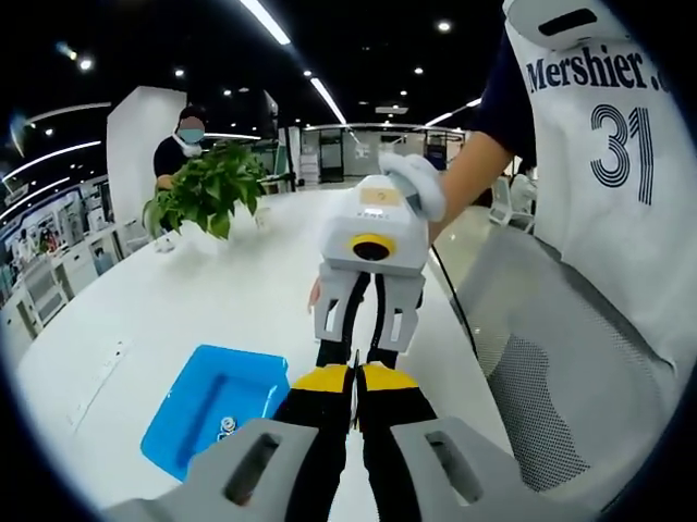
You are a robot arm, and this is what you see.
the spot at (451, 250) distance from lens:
257.3 cm.
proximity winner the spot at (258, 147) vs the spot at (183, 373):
The spot at (183, 373).
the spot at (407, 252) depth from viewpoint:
14.4 cm.
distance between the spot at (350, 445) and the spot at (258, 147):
649.5 cm.
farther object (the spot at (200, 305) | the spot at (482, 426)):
The spot at (200, 305).
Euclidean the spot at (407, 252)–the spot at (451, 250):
269.8 cm.
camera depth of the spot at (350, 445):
17.2 cm.
